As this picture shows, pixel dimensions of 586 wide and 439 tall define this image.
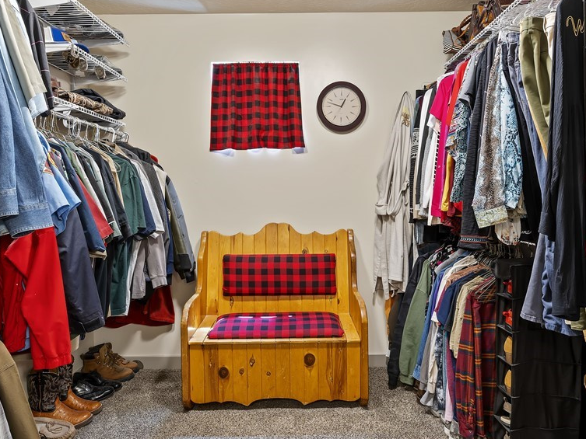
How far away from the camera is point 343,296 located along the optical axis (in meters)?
3.29

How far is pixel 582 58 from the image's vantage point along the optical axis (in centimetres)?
151

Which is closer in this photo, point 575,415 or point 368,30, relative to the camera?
point 575,415

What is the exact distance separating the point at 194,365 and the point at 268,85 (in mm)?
1911

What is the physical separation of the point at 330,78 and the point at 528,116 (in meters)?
1.91

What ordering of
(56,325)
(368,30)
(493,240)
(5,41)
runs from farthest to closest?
(368,30), (493,240), (56,325), (5,41)

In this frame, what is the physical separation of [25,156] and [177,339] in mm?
2439

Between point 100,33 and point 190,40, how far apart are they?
60 cm

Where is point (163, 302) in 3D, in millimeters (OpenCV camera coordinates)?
(-871, 560, 3372)

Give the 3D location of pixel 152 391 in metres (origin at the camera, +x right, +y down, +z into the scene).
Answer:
(-0.86, 1.06, 3.08)

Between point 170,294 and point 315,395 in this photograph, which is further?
point 170,294

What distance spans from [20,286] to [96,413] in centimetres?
123

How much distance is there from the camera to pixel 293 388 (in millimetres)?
2790

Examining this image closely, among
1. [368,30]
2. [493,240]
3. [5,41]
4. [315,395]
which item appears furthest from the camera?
[368,30]

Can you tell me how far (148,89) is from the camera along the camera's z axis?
11.5 ft

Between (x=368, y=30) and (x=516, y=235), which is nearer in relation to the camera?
(x=516, y=235)

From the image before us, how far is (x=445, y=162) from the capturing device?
2.30 metres

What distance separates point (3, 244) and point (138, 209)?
0.96 m

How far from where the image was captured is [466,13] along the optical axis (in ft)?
11.2

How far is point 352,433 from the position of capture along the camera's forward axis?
2482mm

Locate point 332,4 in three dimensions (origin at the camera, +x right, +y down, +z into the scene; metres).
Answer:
(0.27, -1.46, 3.29)

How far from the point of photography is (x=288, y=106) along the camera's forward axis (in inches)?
136

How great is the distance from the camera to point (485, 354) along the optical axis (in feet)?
7.42
